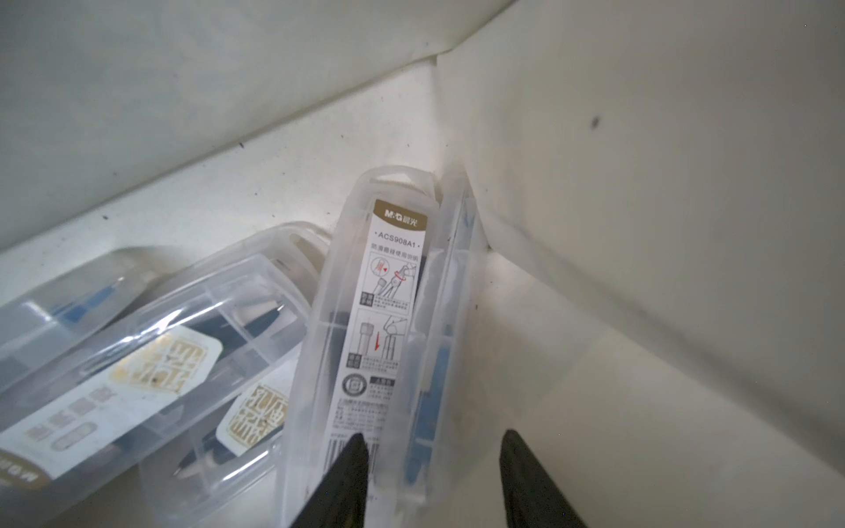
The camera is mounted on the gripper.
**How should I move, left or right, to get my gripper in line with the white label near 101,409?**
Left.

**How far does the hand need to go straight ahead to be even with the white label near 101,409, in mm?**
9 mm.

